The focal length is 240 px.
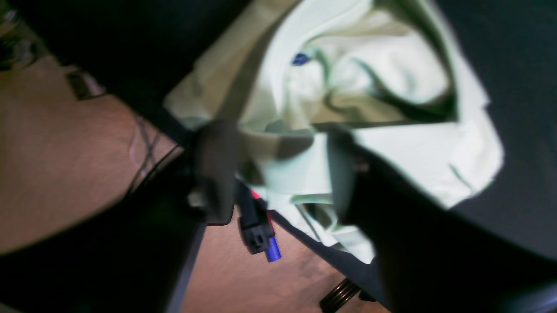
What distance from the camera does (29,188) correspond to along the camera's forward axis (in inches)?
33.15

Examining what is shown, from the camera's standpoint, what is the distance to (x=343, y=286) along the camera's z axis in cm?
114.1

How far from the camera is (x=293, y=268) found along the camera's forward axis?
1114 millimetres

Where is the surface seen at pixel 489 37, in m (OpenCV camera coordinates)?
(0.188, -0.107, 0.210)

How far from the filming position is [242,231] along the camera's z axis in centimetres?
20.8

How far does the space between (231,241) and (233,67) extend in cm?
97.0

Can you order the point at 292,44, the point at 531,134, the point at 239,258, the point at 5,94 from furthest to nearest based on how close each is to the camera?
the point at 239,258, the point at 5,94, the point at 531,134, the point at 292,44

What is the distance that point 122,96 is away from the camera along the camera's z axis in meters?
0.19

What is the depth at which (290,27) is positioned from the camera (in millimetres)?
175

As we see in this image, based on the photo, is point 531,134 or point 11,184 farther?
point 11,184

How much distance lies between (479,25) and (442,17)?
0.04 m

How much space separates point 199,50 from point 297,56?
78mm

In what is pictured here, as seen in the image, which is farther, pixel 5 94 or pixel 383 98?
pixel 5 94

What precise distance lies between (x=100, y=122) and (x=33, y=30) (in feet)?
2.48

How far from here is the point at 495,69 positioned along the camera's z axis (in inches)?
8.65

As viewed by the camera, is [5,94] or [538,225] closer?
[538,225]

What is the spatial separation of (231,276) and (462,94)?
3.750ft

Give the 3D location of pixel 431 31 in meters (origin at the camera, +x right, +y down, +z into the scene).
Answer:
(0.121, -0.100, 0.189)

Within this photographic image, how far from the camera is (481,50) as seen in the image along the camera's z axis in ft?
0.70

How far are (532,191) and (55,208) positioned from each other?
1.28 metres

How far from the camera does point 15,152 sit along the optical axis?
0.80 metres

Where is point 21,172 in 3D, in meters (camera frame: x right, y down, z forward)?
(-0.903, 0.054, 0.821)

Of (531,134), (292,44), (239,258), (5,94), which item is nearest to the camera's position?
(292,44)
